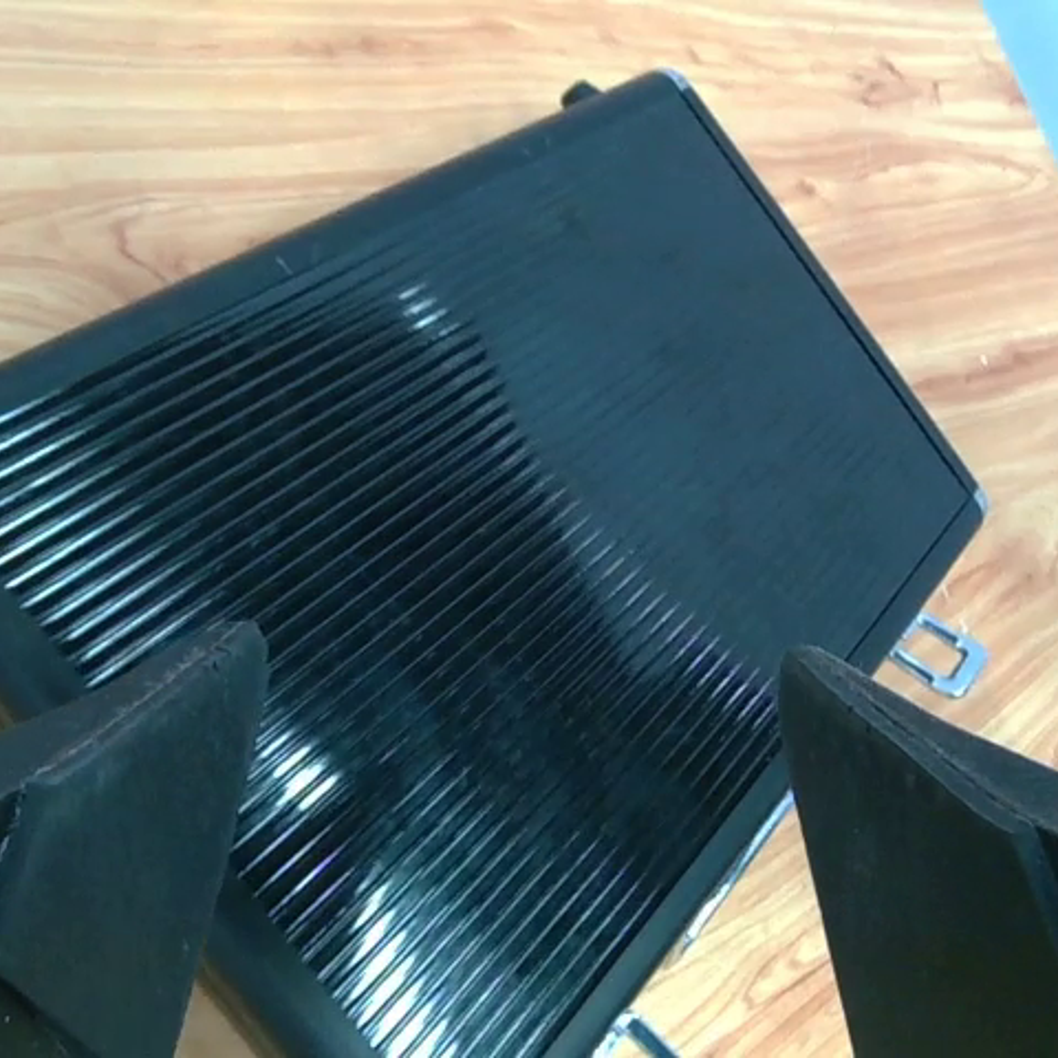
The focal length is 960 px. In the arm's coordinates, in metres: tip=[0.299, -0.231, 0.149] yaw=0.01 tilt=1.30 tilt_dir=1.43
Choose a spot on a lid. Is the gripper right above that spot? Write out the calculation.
Lid: pixel (455, 508)
Spot straight below the gripper: (359, 733)
Offset right in the picture ≈ 0.020 m
Offset up in the picture ≈ 0.059 m
Picture right, in the arm's axes = (cos(yaw), sin(yaw)) = (cos(0.01), sin(0.01)) = (1.000, 0.010)
Picture up, in the arm's axes = (-sin(yaw), cos(yaw)) = (-0.010, 1.000)
Move = offset right · picture right + offset up · picture up = 0.020 · (1.000, 0.010) + 0.059 · (-0.010, 1.000) = (0.019, 0.059) m
Target = tip + move = (0.299, -0.231) + (0.019, 0.059) = (0.318, -0.172) m
Length of the move = √(0.019² + 0.059²) = 0.062 m
Lined up (within 0.02 m)? 0.062 ≥ 0.02, so no
